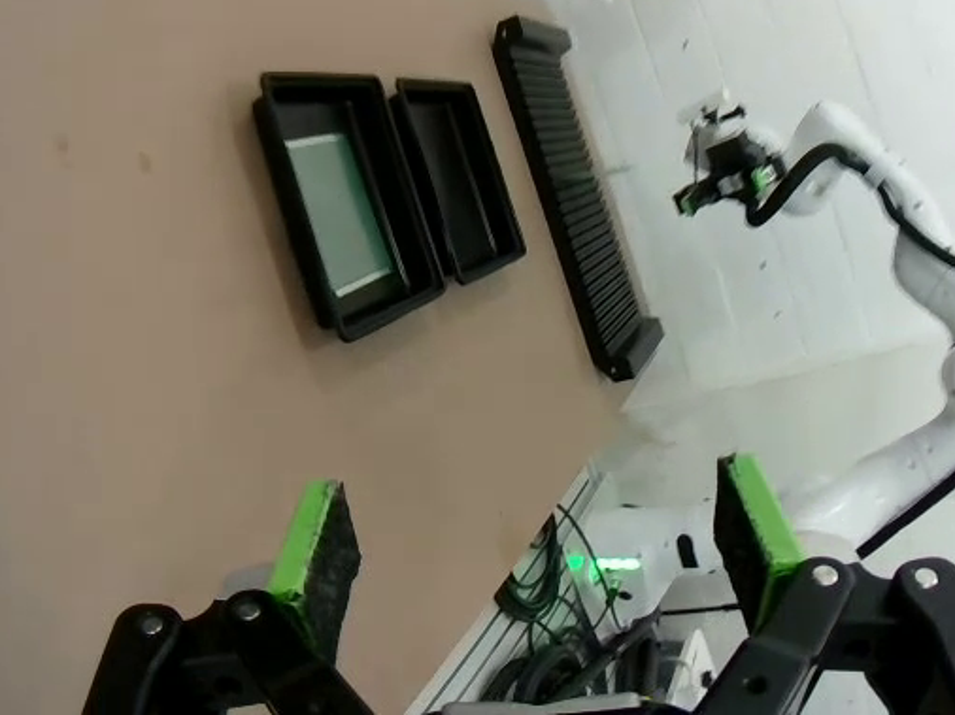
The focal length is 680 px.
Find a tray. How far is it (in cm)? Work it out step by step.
Position in the image: (325, 129)
Edges: (308, 74), (386, 323)
Size in pixels = √((386 - 308)² + (323 - 74)²) = 261 px
True size ≈ 18.7 cm
Depth = focal length × true size / size in pixels = 680 × 18.7 / 261 = 48.7 cm
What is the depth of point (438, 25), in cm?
70.1
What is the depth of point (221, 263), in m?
0.38
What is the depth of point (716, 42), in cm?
186.4
